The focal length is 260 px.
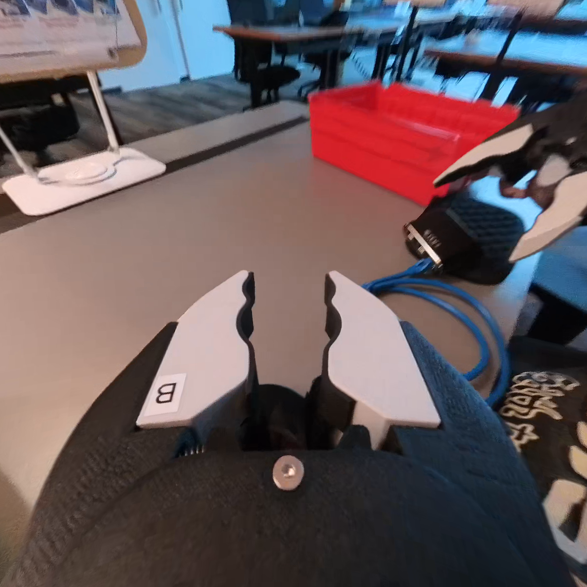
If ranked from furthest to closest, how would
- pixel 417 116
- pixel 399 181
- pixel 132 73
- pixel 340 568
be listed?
pixel 132 73, pixel 417 116, pixel 399 181, pixel 340 568

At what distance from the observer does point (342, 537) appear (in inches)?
1.64

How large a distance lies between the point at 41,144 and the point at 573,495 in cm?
208.3

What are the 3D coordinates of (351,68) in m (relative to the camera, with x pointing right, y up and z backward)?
(0.965, 3.740, -4.348)

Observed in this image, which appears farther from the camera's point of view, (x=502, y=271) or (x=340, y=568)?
(x=502, y=271)

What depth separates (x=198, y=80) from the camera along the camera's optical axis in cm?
423.4

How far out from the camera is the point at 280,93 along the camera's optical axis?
144.62 inches

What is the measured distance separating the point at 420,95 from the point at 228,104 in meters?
3.61

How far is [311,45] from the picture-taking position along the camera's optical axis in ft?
7.04

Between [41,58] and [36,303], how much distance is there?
32.5 centimetres

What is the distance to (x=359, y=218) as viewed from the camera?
39.4 centimetres

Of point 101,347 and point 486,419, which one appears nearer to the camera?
point 486,419

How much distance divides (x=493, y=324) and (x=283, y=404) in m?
0.22

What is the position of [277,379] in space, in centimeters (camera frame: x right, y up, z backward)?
(-1.4, -7.4, -22.4)

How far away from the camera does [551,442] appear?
0.20 metres

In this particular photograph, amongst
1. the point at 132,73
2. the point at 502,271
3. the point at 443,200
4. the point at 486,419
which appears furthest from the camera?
the point at 132,73

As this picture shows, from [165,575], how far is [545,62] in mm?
1869

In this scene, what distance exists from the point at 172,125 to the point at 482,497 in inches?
139.22

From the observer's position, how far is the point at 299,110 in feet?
2.54

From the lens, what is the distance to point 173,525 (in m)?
0.04

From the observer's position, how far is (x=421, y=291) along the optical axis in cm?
29.7

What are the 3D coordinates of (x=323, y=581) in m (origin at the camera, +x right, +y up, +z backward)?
(0.004, -0.042, -0.038)
